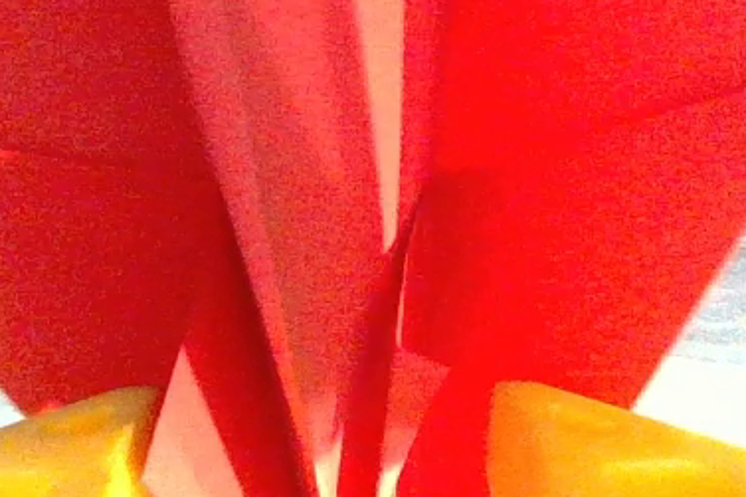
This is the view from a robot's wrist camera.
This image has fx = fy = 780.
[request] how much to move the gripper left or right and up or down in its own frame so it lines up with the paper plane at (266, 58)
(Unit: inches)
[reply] The sideways and vertical offset from the gripper's axis to the paper plane at (266, 58) is 0.3 in left and 1.6 in up.
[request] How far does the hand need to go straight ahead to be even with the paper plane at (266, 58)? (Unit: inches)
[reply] Projected onto the approach axis, the distance from the fingertips to the paper plane at (266, 58) comes to 0.8 in.
